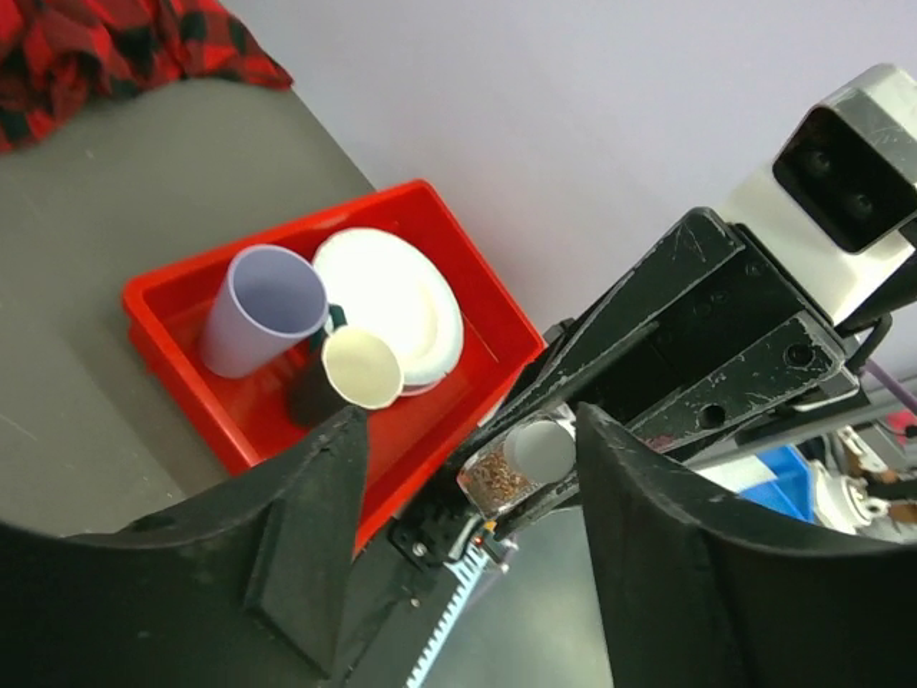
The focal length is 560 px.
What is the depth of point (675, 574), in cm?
7.0
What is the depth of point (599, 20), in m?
0.61
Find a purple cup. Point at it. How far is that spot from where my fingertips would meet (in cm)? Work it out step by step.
Where the fingertips would meet: pixel (469, 417), depth ≈ 14.9 cm
Purple cup: pixel (272, 300), depth ≈ 52.6 cm
Ahead = object depth − fingertip depth = 52.6 − 14.9 = 37.7 cm
Right of the fingertips ≈ -18.2 cm
Down from the fingertips ≈ -6.1 cm
Distance = √(ahead² + right² + down²) = √(37.7² + (-18.2)² + (-6.1)²) = 42.3 cm
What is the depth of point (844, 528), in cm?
121.0
